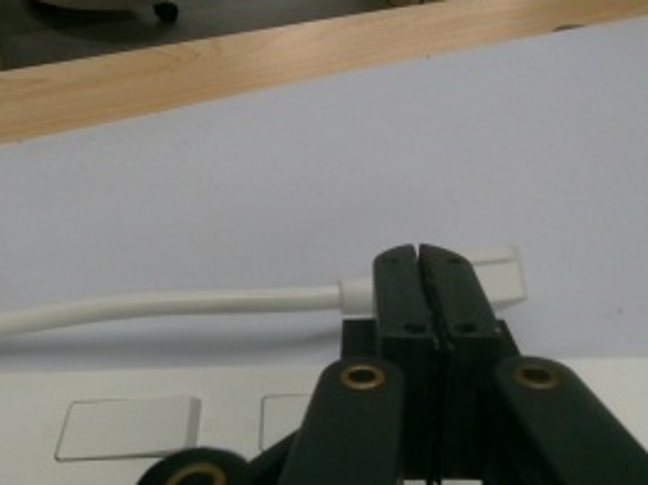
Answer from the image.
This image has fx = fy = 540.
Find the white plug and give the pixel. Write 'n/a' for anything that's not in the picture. (494, 272)
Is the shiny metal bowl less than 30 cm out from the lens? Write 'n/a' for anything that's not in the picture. n/a
